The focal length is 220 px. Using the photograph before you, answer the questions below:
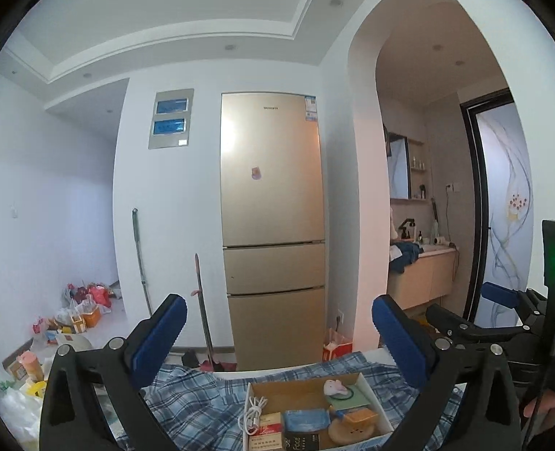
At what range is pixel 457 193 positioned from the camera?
1.556m

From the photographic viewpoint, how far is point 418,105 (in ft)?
5.897

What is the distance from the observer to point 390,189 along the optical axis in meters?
1.867

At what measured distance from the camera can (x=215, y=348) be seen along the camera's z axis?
5.052ft

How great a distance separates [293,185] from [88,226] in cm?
292.7

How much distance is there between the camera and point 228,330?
157.0 cm

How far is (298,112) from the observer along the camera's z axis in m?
1.087

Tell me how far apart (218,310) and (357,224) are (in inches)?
45.71

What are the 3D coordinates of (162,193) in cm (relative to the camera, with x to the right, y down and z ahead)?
(-83.1, -23.8, 145.2)

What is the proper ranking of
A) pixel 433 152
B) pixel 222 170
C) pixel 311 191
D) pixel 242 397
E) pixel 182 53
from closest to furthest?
pixel 242 397 < pixel 222 170 < pixel 311 191 < pixel 182 53 < pixel 433 152

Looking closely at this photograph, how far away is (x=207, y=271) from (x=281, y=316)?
0.695 metres

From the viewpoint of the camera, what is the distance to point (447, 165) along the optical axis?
1.635 m

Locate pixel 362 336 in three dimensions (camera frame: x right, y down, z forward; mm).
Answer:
(583, 764, 1317)

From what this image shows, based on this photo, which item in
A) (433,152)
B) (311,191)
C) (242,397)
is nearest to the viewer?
(242,397)

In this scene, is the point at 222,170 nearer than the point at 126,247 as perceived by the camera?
Yes

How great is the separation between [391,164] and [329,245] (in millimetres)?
1026

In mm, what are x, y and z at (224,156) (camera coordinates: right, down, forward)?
(-257, -338, 1034)

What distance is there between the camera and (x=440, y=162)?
5.626 feet

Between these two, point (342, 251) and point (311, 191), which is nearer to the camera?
point (311, 191)

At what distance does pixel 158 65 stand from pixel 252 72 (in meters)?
0.858

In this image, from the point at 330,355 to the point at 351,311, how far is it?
1.061 feet

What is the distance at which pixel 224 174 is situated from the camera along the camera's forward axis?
1038mm

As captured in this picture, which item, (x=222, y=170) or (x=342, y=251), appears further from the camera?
(x=342, y=251)
